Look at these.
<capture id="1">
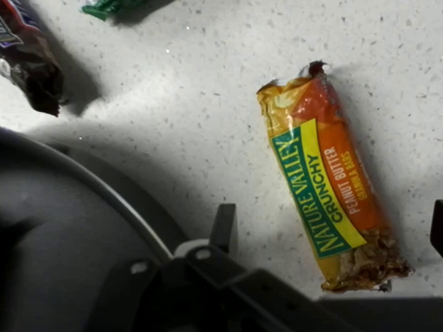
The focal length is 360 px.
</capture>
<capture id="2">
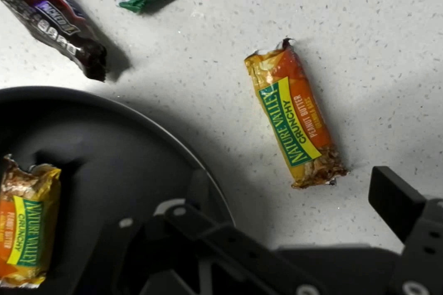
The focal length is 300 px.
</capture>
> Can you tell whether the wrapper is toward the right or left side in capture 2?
right
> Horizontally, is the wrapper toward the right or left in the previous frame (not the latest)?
right
